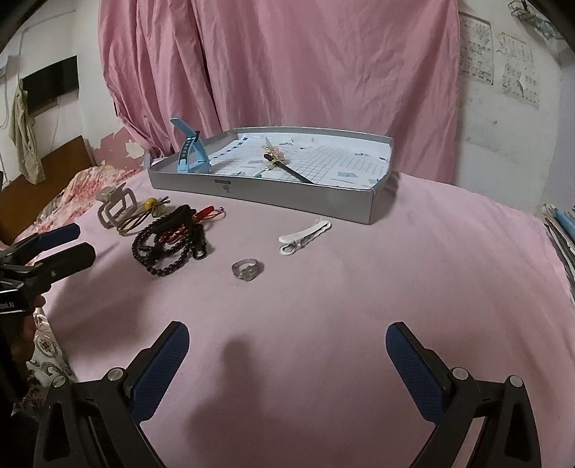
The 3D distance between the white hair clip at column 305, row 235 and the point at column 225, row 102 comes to 828 mm.
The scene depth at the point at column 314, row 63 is 662 mm.
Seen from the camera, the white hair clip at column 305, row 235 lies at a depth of 198 mm.
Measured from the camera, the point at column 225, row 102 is 791 mm away.
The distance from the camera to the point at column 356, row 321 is 132 mm.
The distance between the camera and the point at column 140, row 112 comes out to 1041 mm.
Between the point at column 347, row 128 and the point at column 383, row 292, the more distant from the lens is the point at column 347, row 128.
